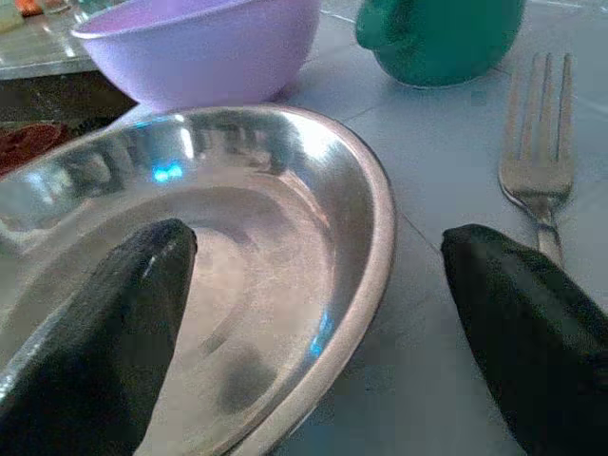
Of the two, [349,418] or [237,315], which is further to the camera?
[237,315]

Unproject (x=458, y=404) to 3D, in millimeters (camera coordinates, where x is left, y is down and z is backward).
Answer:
(-33, 39, -81)

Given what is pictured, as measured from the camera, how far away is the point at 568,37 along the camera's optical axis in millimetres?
219

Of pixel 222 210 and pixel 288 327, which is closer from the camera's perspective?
pixel 288 327

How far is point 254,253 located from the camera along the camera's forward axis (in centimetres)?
13.9

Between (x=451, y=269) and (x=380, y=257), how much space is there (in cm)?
2.5

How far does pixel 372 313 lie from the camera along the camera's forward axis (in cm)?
7.3

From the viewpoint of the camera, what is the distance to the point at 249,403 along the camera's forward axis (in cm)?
9.8

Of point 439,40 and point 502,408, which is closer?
point 502,408

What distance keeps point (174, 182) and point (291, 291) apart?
0.288 ft

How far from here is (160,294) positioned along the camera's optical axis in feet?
0.246

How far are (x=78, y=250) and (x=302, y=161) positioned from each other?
103 millimetres

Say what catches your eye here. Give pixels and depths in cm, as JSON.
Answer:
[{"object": "steel fork", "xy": [541, 161], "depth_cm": 13.6}]

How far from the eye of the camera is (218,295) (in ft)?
0.418

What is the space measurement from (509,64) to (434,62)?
50 mm

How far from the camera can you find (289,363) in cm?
10.3

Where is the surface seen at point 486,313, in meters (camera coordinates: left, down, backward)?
(-0.037, 0.019, -0.079)

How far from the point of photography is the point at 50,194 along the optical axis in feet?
0.550
